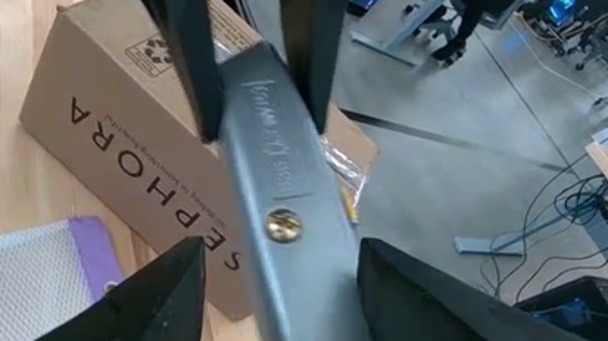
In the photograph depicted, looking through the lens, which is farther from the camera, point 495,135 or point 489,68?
point 489,68

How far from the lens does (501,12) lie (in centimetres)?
375.2

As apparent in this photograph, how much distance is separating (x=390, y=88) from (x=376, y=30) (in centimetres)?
58.0

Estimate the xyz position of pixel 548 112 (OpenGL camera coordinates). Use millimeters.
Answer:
(2386, 574, -5079)

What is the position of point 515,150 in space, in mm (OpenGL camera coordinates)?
(1686, 160, -4109)

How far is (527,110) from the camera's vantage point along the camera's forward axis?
4957mm

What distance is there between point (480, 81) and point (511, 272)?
88.20 inches

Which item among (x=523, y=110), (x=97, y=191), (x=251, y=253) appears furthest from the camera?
(x=523, y=110)

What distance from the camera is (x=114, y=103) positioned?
322 mm

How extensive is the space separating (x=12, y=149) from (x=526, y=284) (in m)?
2.924

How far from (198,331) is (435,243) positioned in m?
2.606

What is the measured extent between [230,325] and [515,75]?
17.883 feet

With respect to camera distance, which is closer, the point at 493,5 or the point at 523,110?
the point at 493,5

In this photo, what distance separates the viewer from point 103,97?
12.71 inches

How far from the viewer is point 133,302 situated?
0.068 m

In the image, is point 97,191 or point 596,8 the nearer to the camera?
point 97,191

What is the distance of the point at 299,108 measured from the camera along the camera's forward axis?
0.142 m

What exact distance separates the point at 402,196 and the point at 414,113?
881 mm

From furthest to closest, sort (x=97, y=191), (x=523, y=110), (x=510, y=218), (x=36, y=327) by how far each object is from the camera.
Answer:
(x=523, y=110)
(x=510, y=218)
(x=97, y=191)
(x=36, y=327)

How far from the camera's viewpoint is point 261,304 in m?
0.109

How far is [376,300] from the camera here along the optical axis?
9.7 cm

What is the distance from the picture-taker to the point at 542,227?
2.801 m

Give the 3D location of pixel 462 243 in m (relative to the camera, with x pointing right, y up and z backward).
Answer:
(0.856, -0.400, -2.750)
